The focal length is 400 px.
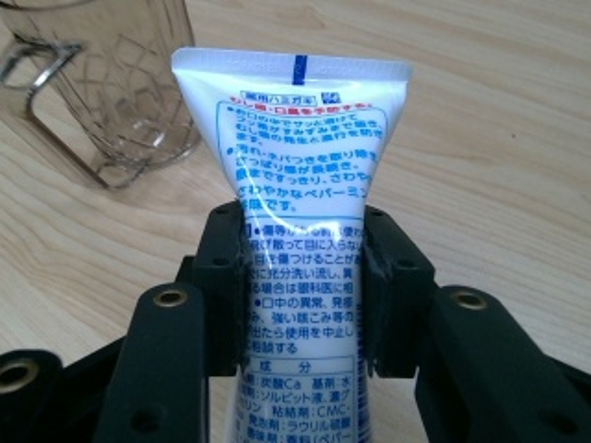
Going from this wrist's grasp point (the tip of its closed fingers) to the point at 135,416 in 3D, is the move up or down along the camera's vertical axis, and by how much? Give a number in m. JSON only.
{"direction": "down", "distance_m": 0.017}

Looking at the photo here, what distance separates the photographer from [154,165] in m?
0.220

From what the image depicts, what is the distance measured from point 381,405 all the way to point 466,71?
20.4 cm

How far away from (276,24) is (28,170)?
0.628ft

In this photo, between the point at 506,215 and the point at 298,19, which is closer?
the point at 506,215

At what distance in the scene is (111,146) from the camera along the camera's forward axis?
199 millimetres

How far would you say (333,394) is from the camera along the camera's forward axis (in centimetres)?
8.4

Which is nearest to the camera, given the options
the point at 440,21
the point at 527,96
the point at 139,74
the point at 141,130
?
the point at 139,74

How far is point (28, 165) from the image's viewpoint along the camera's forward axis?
228mm

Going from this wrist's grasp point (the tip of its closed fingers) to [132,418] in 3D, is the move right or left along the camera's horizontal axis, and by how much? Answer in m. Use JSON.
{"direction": "left", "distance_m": 0.019}

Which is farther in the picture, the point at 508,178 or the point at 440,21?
the point at 440,21

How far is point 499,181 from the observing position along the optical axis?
8.51 inches

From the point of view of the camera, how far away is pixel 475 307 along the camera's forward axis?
0.237 ft

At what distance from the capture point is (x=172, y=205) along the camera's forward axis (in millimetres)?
212

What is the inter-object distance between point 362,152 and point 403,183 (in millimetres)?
131

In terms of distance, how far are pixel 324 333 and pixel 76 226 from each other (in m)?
0.174

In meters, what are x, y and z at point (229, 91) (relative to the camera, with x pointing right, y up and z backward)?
(-0.015, 0.031, -0.093)

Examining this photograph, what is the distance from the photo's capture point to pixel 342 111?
0.307 feet

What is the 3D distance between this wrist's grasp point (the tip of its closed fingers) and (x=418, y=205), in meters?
0.116

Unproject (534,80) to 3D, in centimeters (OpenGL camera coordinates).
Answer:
(14.3, 8.5, -25.2)

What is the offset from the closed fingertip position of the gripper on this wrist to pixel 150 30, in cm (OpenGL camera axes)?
(-5.8, 8.4, -4.5)

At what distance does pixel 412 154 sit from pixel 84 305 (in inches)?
7.37

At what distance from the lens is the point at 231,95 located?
0.093 m

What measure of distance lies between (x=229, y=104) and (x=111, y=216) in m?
0.146

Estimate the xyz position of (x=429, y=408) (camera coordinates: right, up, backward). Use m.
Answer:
(0.024, -0.034, -0.074)

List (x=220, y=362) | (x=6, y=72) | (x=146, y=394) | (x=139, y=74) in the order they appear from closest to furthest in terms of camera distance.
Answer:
(x=146, y=394)
(x=220, y=362)
(x=6, y=72)
(x=139, y=74)

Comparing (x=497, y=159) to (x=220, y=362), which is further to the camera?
(x=497, y=159)
